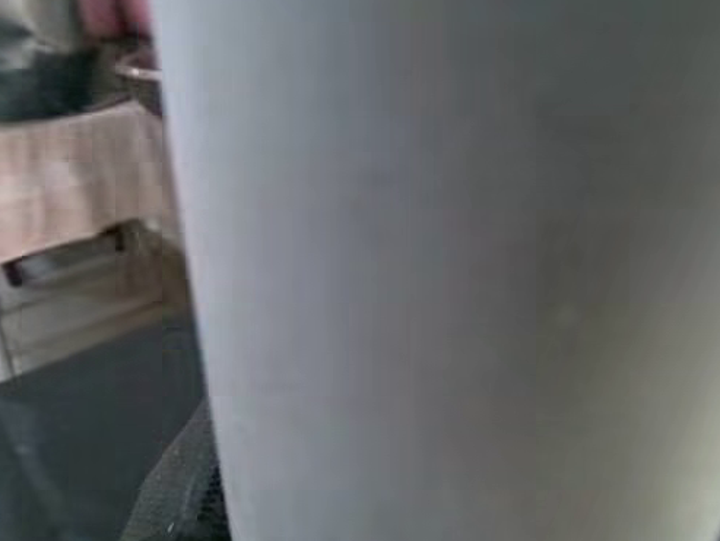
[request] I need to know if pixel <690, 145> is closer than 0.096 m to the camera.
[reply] yes
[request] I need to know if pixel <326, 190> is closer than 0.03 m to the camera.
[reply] no
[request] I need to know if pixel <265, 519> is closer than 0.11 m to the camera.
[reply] yes
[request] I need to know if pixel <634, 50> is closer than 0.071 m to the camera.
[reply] yes
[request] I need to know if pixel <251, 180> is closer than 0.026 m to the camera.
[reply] no
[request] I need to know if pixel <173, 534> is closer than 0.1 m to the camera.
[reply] yes
